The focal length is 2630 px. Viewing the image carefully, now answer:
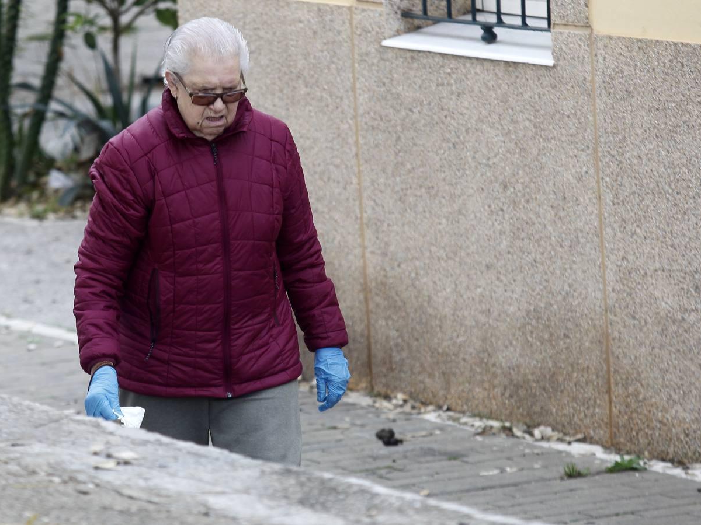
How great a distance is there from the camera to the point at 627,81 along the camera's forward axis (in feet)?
34.4

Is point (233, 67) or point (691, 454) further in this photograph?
point (691, 454)

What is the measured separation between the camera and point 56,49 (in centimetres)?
2369

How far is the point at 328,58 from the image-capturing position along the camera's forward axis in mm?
13226

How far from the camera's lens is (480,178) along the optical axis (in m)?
12.0

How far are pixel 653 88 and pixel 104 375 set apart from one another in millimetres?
3491

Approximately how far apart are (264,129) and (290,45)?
5.78 m

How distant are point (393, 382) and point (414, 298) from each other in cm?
60

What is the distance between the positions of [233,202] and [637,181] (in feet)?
10.7

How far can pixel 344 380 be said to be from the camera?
845 cm

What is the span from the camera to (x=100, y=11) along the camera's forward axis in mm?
37841

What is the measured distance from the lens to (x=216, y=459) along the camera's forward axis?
616cm

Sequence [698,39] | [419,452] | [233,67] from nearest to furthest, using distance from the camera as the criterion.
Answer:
[233,67]
[698,39]
[419,452]

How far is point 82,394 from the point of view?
45.2ft

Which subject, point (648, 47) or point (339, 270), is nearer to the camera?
point (648, 47)

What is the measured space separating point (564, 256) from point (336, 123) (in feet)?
7.50

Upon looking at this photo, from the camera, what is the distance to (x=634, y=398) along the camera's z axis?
10891 mm

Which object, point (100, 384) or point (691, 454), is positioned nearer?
point (100, 384)

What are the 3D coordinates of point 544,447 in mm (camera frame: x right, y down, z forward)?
(847, 808, 11485)

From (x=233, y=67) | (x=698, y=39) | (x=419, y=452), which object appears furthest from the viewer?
(x=419, y=452)

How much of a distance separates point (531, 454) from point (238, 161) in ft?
13.2

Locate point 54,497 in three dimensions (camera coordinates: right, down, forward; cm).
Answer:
(-67, 53, 598)

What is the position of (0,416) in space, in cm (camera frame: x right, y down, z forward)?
(-95, 42, 717)
